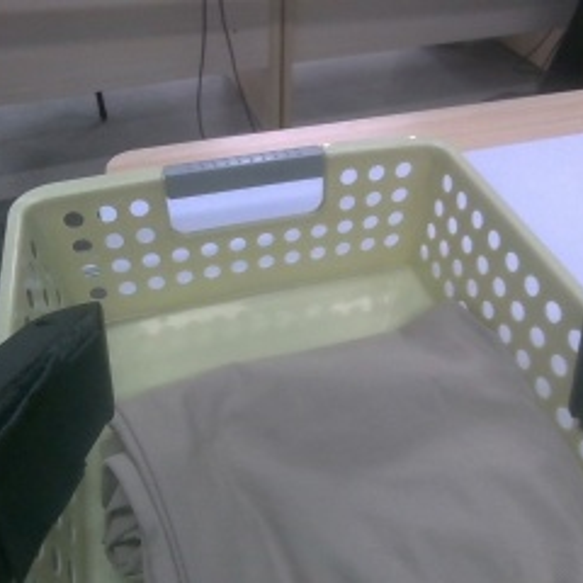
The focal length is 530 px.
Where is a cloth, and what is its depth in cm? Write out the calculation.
Pixel: (363, 460)
Edges: (122, 443), (564, 443)
Size in the image = 564 - 122 = 442 px
Physical size ~ 17.2 cm
Depth = focal length * physical size / size in the image = 530 * 17.2 / 442 = 20.6 cm
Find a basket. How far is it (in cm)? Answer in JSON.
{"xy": [234, 290], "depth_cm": 29.7}
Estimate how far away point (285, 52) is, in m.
1.454
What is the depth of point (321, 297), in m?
0.301
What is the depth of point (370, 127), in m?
0.475
